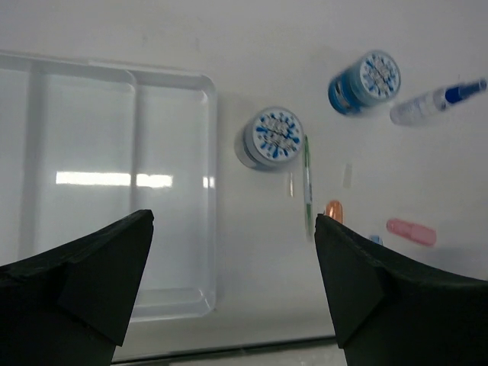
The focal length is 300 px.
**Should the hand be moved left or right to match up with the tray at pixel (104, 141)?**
left

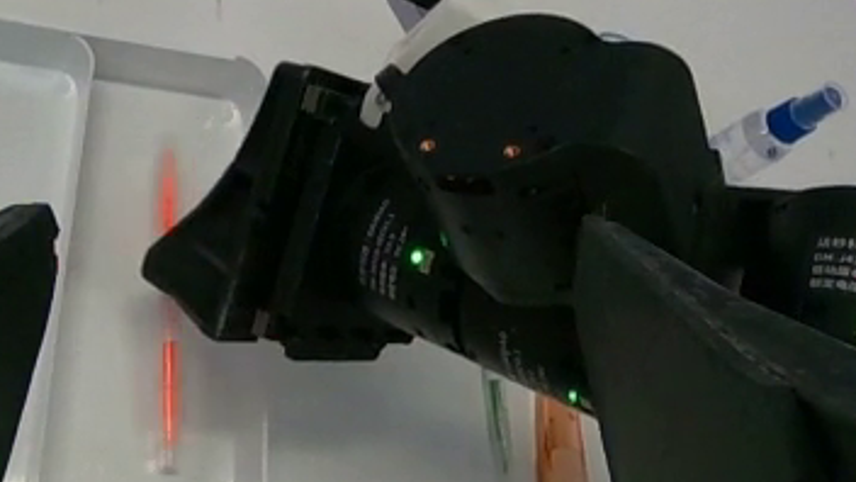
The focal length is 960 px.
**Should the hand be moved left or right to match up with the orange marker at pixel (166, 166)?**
left

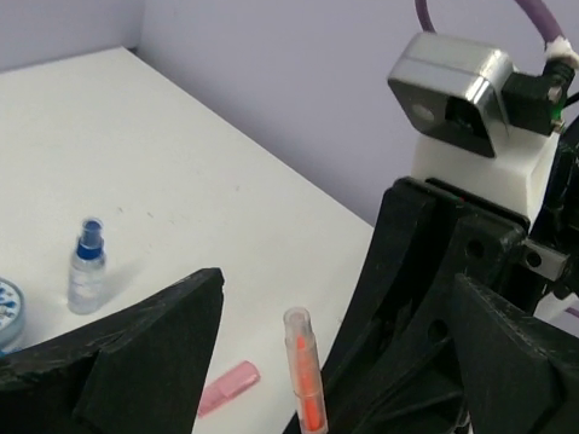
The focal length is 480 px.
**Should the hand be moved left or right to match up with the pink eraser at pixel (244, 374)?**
left

